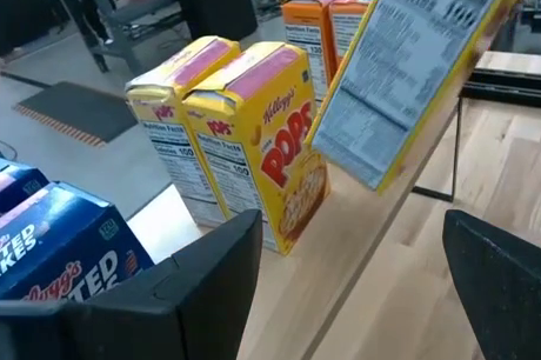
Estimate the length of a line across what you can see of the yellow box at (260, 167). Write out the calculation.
Actual size ≈ 13.0 cm
Opposite edges: (241, 54), (275, 250)
Apparent size = √((275 − 241)² + (250 − 54)²) = 199 px
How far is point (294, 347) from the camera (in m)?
0.214
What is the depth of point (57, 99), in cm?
317.5
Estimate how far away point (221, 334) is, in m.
0.077
